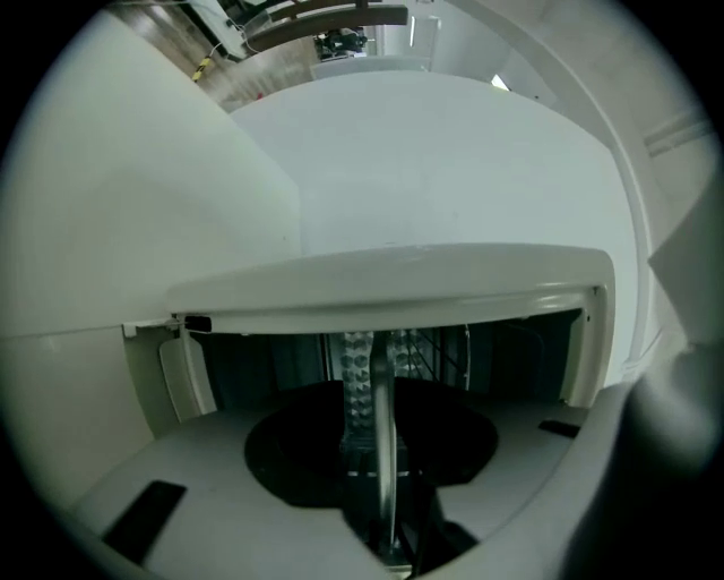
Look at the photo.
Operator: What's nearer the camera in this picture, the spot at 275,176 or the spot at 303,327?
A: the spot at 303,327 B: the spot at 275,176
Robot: A
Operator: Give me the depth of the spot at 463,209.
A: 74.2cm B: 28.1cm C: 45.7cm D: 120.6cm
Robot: B
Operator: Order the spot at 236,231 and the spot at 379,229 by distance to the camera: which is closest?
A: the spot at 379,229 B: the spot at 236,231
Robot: B
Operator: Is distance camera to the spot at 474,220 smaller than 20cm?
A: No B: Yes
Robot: A
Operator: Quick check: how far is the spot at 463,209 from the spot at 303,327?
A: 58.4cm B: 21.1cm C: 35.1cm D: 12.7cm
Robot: C
